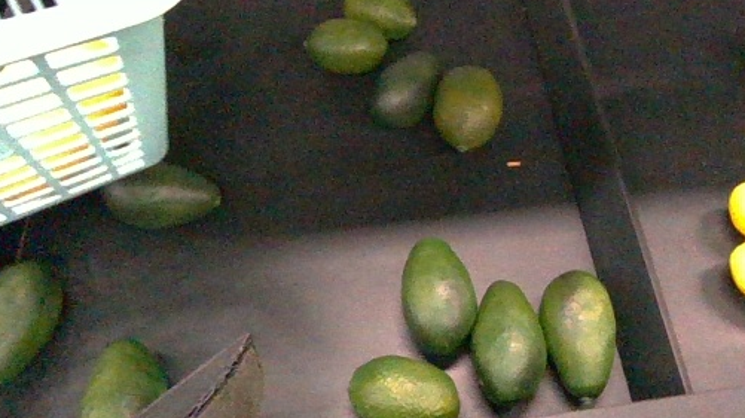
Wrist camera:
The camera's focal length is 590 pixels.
Prompt: Operator check: the dark tray at 293,265 left or right of TCP? Tell me briefly.
Response: Left!

Prompt: What distance along the pointing axis separates the jaws from the dark tray at 293,265? Tell me briefly.
Response: Estimated 31.4 cm.

